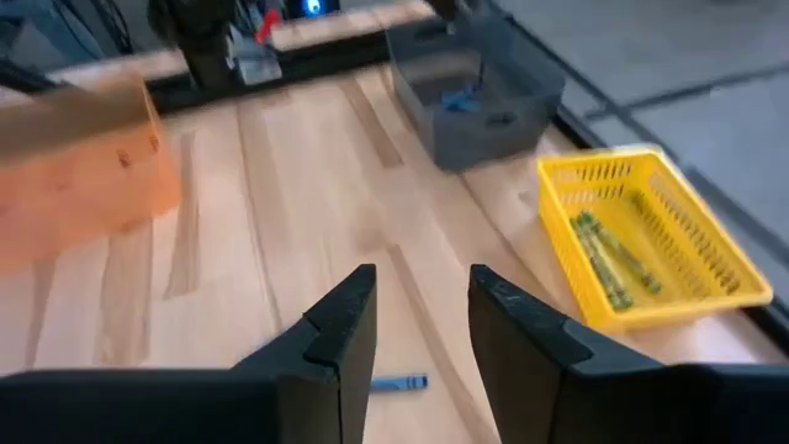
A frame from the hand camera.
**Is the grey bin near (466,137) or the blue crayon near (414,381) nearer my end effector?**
blue crayon

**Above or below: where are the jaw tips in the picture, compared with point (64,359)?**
above

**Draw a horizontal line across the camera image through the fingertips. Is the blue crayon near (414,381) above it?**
no

